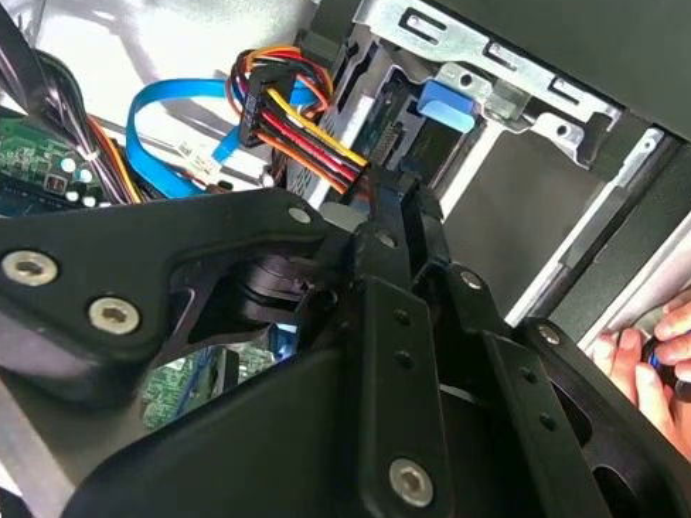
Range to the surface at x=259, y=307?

Close to 4.5 inches.

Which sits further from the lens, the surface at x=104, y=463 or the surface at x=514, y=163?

The surface at x=514, y=163.

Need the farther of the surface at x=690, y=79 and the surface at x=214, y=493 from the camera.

The surface at x=690, y=79 is the farther one.

